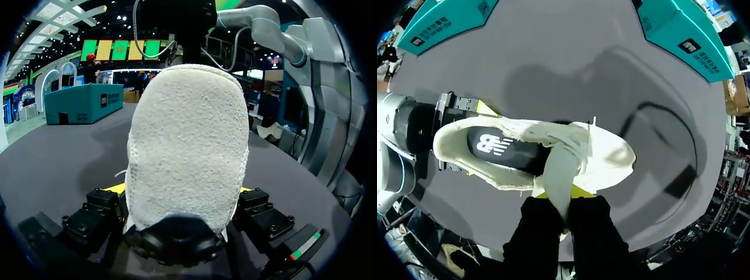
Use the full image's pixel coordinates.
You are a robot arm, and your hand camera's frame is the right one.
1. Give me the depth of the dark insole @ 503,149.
about 185 mm
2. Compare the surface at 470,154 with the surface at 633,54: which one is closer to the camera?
the surface at 470,154
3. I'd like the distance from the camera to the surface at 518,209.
about 238 mm
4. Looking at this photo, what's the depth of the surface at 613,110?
about 223 mm
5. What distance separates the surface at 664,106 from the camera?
about 226 mm
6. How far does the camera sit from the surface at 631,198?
about 245 mm
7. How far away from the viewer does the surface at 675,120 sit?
about 231 mm
